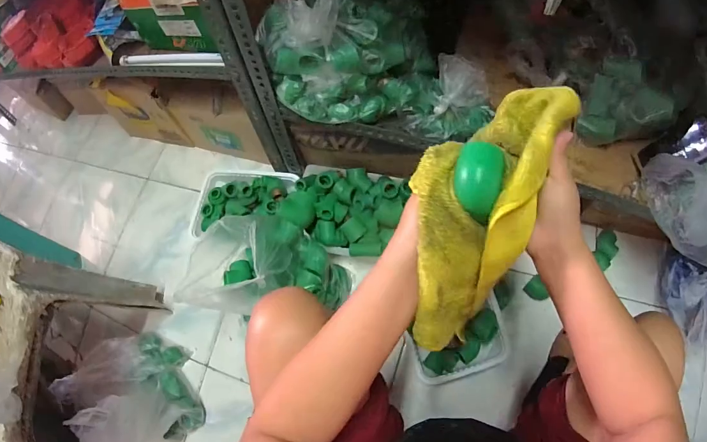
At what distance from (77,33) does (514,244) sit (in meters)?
1.060

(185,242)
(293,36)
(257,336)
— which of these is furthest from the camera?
(185,242)

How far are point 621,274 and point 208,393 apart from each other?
1.033 m

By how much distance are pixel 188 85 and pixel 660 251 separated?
4.301 feet

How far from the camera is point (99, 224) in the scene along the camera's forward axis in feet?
3.479

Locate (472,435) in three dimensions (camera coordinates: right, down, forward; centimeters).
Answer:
(14.3, 26.1, 41.1)

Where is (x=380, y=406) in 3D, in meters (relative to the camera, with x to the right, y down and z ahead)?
(0.030, 0.217, 0.423)

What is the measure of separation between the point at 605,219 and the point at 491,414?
55.0 centimetres

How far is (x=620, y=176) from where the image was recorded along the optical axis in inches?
24.17

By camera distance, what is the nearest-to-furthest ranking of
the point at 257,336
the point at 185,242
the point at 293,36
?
the point at 257,336
the point at 293,36
the point at 185,242

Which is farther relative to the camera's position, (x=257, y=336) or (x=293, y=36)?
(x=293, y=36)

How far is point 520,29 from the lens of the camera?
0.664m

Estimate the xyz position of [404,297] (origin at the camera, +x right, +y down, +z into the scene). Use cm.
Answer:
(4.4, 6.8, 34.1)

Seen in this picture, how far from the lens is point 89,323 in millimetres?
922

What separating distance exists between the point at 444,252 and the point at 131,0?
74.2 cm

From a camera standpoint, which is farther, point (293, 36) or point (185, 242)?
point (185, 242)

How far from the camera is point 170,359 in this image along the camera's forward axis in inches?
31.72

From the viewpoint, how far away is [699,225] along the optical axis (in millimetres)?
460

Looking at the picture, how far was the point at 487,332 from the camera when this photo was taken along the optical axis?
71.5cm

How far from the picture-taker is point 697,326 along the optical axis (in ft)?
1.888

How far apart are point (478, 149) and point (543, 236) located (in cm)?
10.6

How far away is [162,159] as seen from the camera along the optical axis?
1100 millimetres
